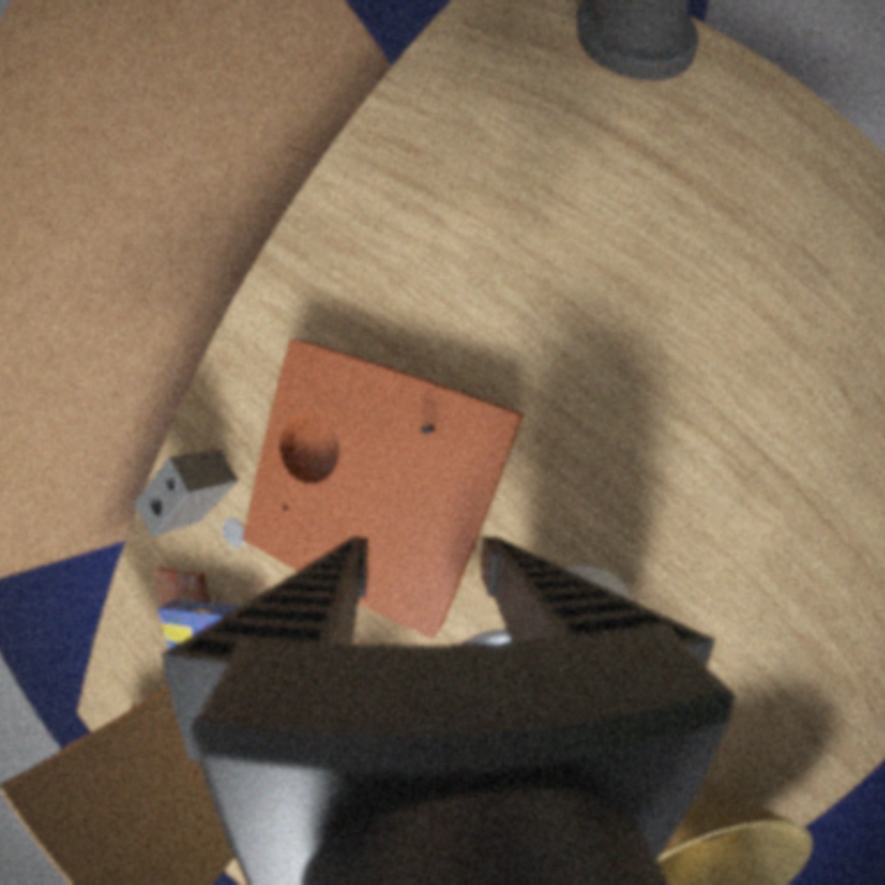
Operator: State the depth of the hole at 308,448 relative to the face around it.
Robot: About 18 mm.
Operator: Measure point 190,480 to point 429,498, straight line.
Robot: About 177 mm.
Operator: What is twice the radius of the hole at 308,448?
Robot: About 48 mm.
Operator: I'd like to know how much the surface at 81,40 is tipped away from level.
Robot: About 90 deg.
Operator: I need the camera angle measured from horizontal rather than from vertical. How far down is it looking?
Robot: About 73 deg.
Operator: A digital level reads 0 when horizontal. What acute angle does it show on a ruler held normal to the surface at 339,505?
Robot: About 90 deg.
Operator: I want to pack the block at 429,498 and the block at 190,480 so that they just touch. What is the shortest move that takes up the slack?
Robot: About 33 mm.
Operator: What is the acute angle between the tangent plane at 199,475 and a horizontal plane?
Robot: About 90 deg.
